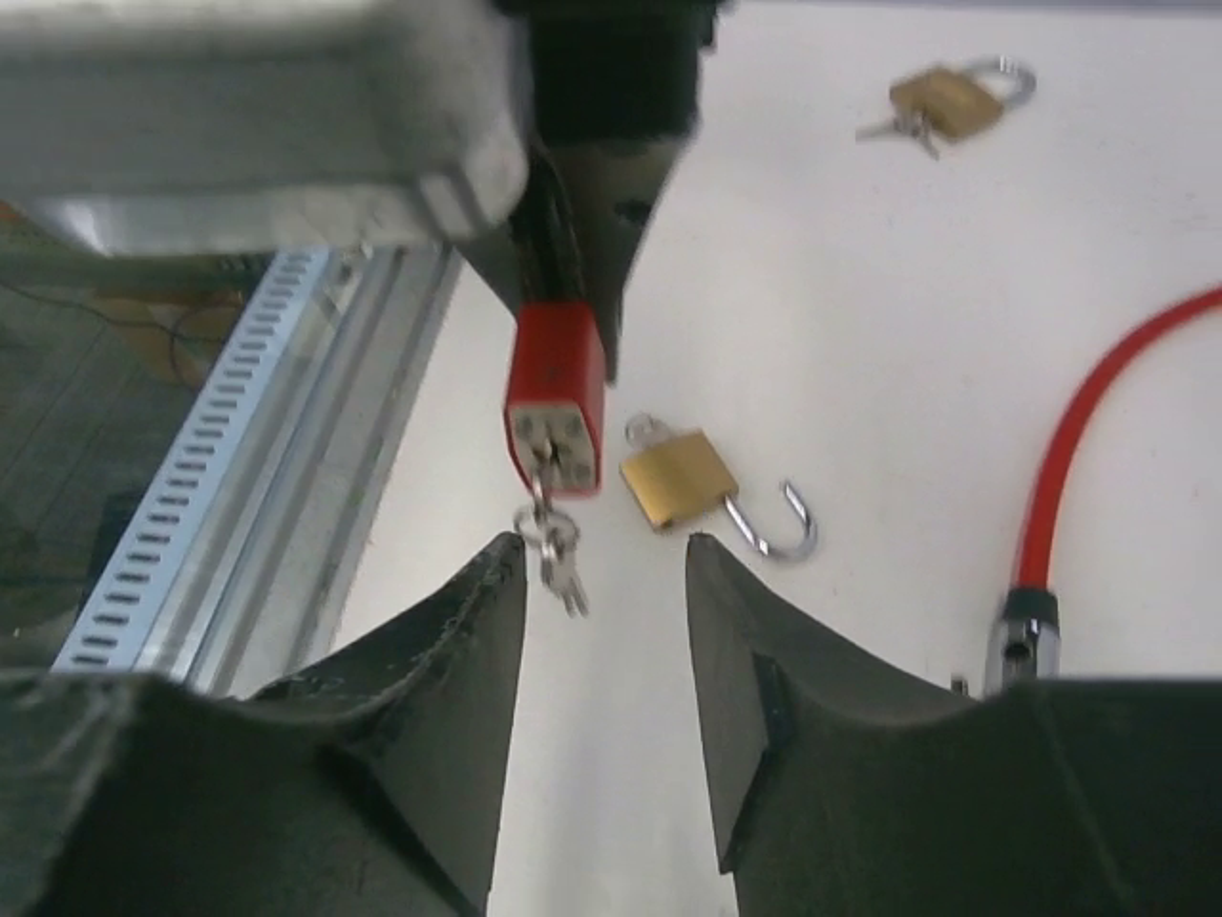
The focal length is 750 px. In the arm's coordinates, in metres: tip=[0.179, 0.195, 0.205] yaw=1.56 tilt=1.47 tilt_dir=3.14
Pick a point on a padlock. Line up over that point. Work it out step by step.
Padlock: pixel (676, 476)
Where the gripper would land: (628, 761)
Offset right in the picture ≈ 0.026 m
Offset up in the picture ≈ 0.130 m
Picture right, in the arm's axes = (cos(yaw), sin(yaw)) = (cos(1.56), sin(1.56)) = (0.011, 1.000)
Picture up, in the arm's axes = (-sin(yaw), cos(yaw)) = (-1.000, 0.011)
Move = offset right · picture right + offset up · picture up = 0.026 · (0.011, 1.000) + 0.130 · (-1.000, 0.011) = (-0.130, 0.027) m
Goal = tip + move = (0.179, 0.195) + (-0.130, 0.027) = (0.049, 0.222) m
Distance to move = √((-0.130)² + 0.027²) = 0.133 m
Already lined up (within 0.02 m)? 0.133 ≥ 0.02, so no
